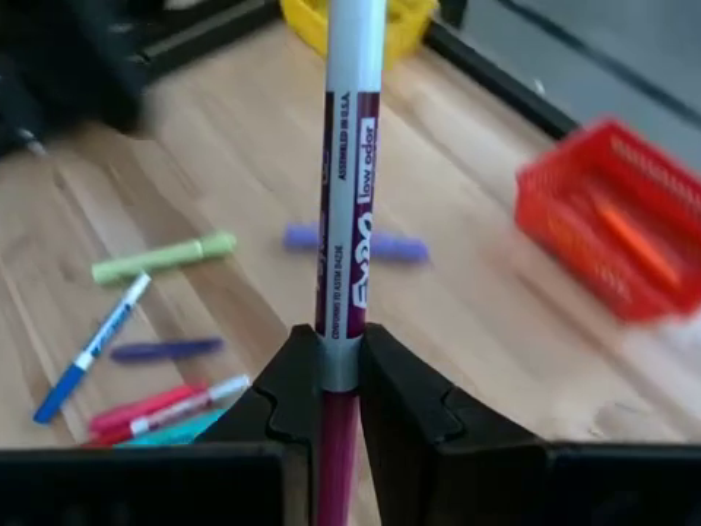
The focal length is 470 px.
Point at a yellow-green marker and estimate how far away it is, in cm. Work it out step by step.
Position in the image: (215, 246)
Endpoints: (92, 276), (236, 240)
Size in pixels = √((236 - 92)² + (276 - 240)²) = 148 px
Real size ≈ 12.4 cm
Depth = focal length × real size / size in pixels = 470 × 12.4 / 148 = 39.4 cm
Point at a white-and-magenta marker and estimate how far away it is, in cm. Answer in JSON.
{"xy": [351, 59], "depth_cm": 8.0}
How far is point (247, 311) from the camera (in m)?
0.390
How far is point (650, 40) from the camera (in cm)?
179.2
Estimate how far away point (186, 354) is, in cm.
37.5
